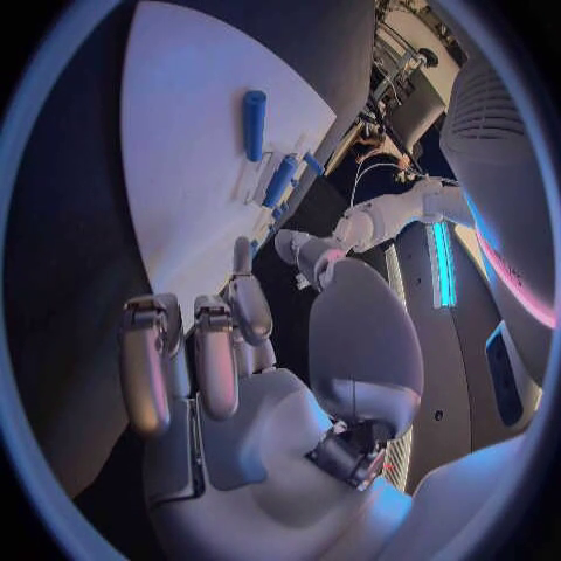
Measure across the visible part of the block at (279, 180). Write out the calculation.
Physical size ≈ 6.0 cm
Edge pixels: (267, 205), (292, 156)
Size in pixels = √((292 - 267)² + (205 - 156)²) = 55 px
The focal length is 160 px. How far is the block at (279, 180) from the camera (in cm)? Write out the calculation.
Depth = focal length · physical size / size in pixels = 160 · 6.0 / 55 = 17.5 cm
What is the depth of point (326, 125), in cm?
24.5
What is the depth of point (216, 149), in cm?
9.1
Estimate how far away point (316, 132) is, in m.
0.23
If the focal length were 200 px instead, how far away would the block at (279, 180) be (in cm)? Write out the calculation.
Depth = focal length · physical size / size in pixels = 200 · 6.0 / 55 = 21.8 cm
